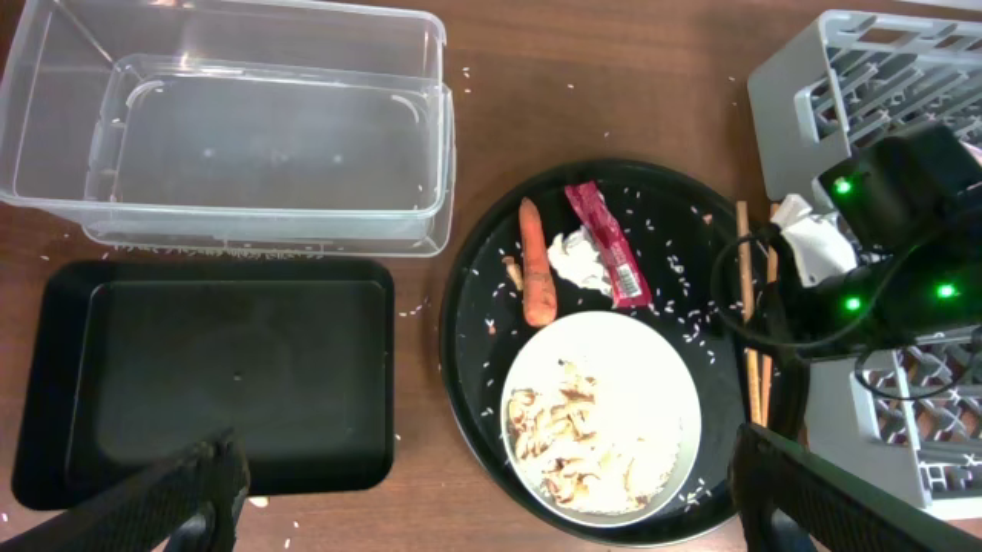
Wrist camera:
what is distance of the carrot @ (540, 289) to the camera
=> I'd estimate 46 centimetres.
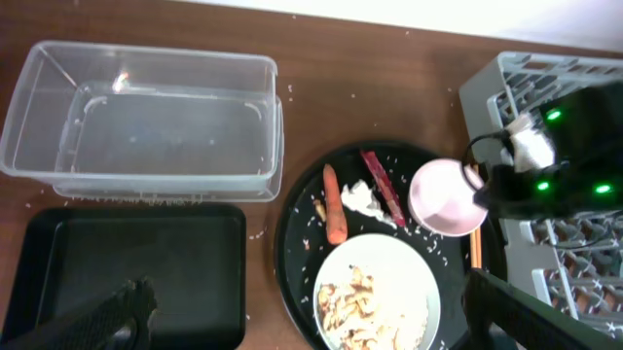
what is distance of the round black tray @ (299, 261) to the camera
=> I'd estimate 46 centimetres.
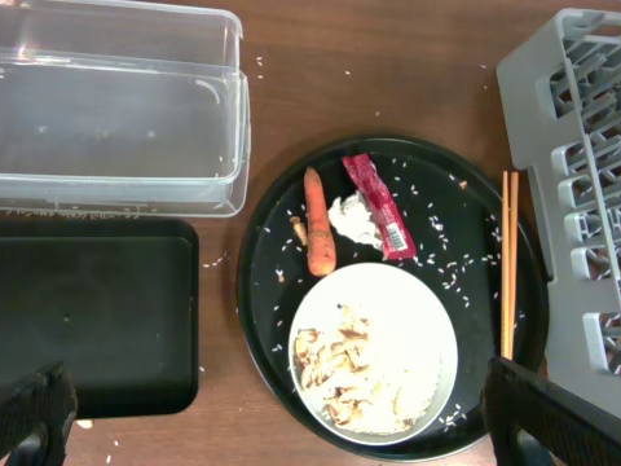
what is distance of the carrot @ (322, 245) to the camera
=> I'd estimate 45 centimetres.
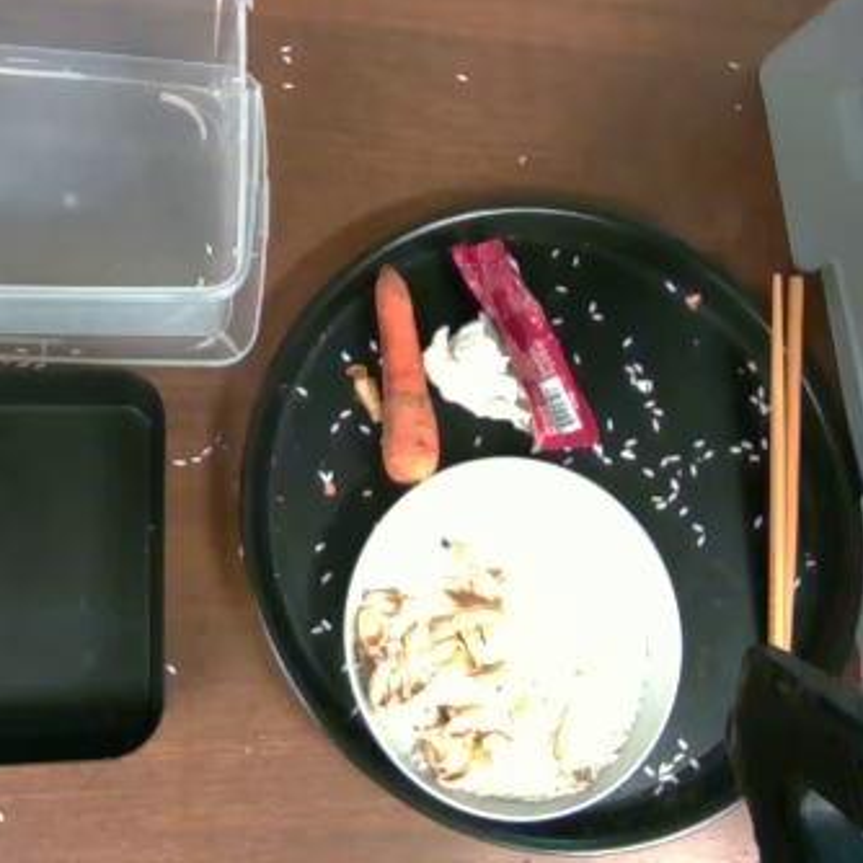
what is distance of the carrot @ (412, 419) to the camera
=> I'd estimate 45 centimetres.
